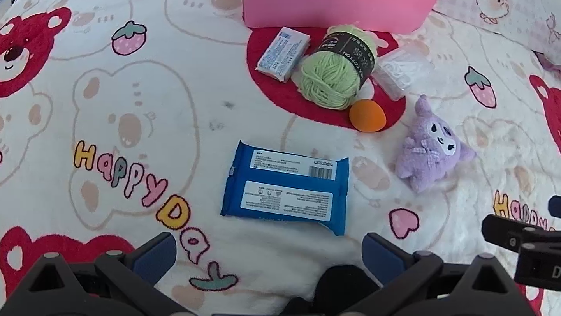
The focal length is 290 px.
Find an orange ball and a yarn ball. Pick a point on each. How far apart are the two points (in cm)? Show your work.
Orange ball: pixel (368, 117), depth ≈ 32.4 cm
Yarn ball: pixel (329, 82), depth ≈ 30.2 cm
Offset across the image ≈ 6.1 cm
Depth offset = 32.4 − 30.2 = 2.2 cm
Straight-line distance = √(offset across the image² + depth offset²) = √(6.1² + 2.2²) = 6.5 cm
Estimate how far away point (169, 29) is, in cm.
39.1
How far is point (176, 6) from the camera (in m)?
0.41
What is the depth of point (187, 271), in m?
0.28
